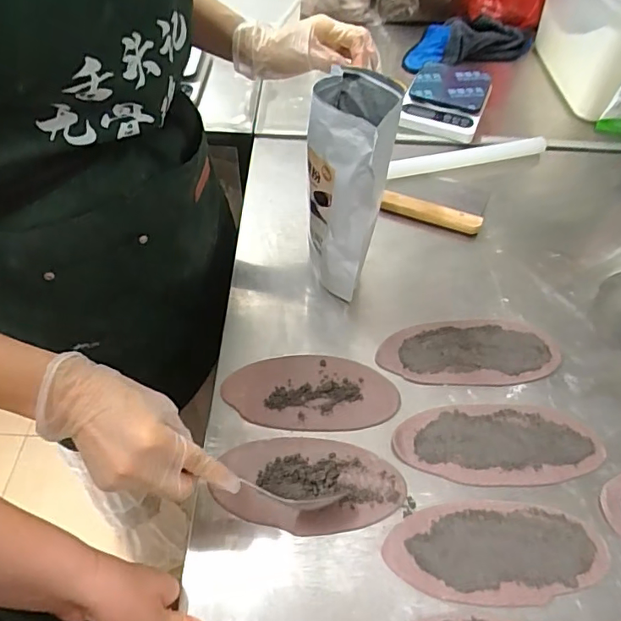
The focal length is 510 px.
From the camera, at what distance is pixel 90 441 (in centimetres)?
38.1

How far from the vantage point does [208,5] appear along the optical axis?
54.2 cm

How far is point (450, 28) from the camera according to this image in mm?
923

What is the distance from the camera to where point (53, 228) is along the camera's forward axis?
48.1 cm

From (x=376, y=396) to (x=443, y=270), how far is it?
211 millimetres

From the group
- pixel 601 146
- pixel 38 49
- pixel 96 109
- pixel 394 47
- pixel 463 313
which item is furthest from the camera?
pixel 394 47

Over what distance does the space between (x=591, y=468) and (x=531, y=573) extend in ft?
0.423

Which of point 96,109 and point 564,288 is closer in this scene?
point 96,109

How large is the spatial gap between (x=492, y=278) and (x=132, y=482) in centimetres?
49.1

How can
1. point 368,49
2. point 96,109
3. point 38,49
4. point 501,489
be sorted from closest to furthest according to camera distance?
point 38,49 → point 96,109 → point 501,489 → point 368,49

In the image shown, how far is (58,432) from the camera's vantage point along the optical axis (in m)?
0.390

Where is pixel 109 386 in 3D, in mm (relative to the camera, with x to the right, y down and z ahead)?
(-157, 59, 396)

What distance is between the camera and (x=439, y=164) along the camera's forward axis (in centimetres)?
77.8

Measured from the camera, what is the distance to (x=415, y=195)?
0.748 m

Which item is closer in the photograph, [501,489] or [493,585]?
[493,585]

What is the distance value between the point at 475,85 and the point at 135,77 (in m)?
0.618

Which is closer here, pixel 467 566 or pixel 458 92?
pixel 467 566

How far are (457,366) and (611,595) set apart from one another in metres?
0.249

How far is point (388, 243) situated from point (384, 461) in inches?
12.09

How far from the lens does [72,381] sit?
1.265 ft

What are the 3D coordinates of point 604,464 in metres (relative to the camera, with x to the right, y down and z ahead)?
(0.298, 0.156, 0.514)

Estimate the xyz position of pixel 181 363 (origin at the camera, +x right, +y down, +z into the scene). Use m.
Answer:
(-0.177, 0.072, 0.696)

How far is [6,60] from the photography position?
36.2 centimetres
